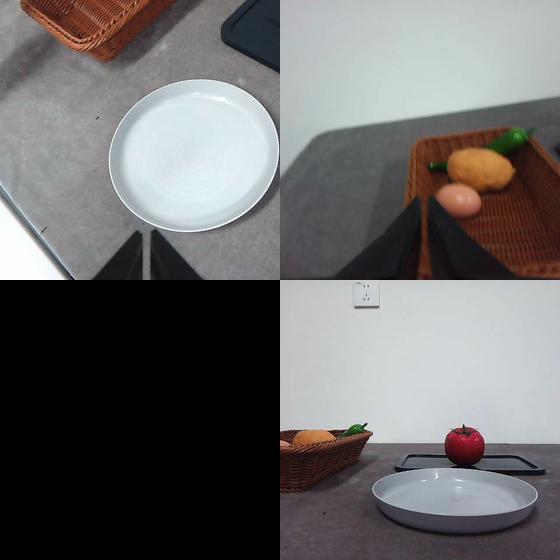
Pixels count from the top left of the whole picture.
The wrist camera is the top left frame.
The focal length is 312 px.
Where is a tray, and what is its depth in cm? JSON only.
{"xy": [277, 34], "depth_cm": 39.1}
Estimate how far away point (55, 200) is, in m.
0.383
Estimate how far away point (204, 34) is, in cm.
42.7
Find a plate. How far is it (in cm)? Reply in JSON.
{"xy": [194, 152], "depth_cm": 35.6}
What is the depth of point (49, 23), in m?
0.429
